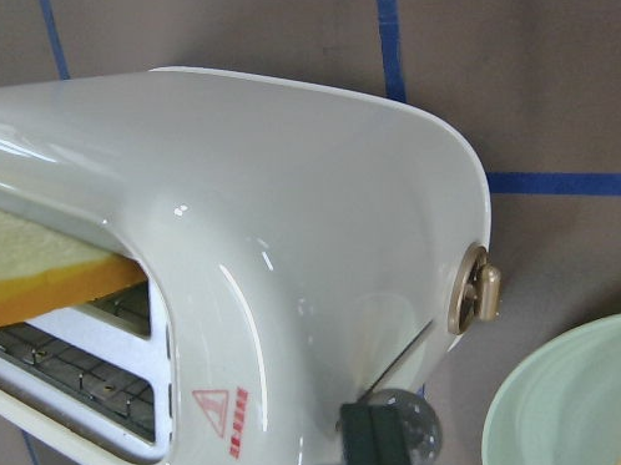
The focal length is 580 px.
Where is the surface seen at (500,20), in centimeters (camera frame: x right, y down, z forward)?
(8.0, -9.0, 24.3)

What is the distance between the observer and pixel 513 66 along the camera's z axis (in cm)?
24.7

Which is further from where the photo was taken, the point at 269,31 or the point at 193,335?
the point at 269,31

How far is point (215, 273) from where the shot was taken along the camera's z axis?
0.485ft

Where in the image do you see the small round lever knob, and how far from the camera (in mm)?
[413,423], 153 mm

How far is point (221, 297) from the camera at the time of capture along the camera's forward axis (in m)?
0.149

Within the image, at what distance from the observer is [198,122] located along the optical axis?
19.9cm

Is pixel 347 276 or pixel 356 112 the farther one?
pixel 356 112

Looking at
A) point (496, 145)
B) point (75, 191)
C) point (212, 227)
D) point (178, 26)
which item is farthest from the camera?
point (178, 26)

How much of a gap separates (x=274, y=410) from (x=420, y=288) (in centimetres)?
7.1

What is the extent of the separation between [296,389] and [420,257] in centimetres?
7.1

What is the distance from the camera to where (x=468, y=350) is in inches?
12.14

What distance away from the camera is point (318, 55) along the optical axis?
0.294 m

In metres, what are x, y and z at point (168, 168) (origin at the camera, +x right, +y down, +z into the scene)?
(-0.039, -0.018, 0.162)

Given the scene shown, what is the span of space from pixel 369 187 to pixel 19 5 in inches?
13.28

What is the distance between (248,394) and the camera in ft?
0.505

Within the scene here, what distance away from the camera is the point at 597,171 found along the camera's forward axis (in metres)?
0.243

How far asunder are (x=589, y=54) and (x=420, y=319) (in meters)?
0.129
